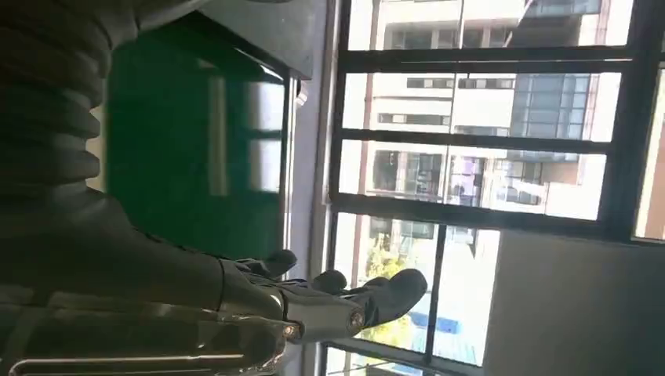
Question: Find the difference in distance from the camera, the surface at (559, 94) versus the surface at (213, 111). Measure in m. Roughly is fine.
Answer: Behind the surface at (213, 111), at a greater camera distance, sits the surface at (559, 94), by 1.7 m.

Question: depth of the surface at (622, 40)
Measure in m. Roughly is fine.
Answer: The estimated depth of the surface at (622, 40) from the camera is 2.0 m.

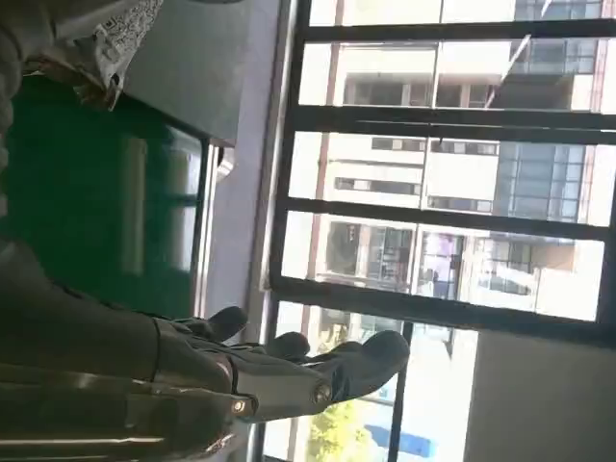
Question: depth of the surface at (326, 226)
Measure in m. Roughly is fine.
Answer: The estimated depth of the surface at (326, 226) from the camera is 2.7 m.

